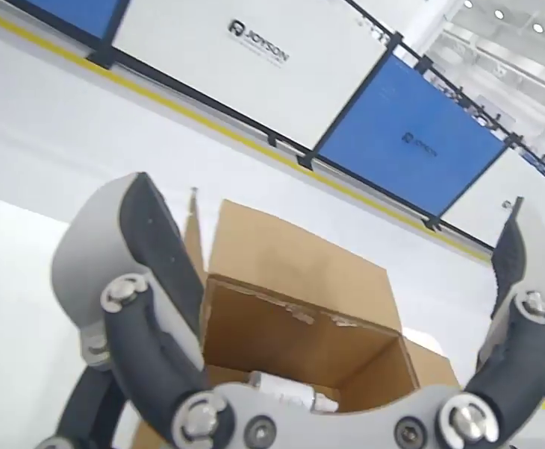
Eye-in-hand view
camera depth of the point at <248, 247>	47 centimetres
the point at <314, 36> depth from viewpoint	224 centimetres
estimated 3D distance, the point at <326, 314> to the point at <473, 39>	673 centimetres
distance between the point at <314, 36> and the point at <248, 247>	220 centimetres
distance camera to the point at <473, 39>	532 centimetres
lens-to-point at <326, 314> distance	48 centimetres
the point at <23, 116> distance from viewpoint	163 centimetres
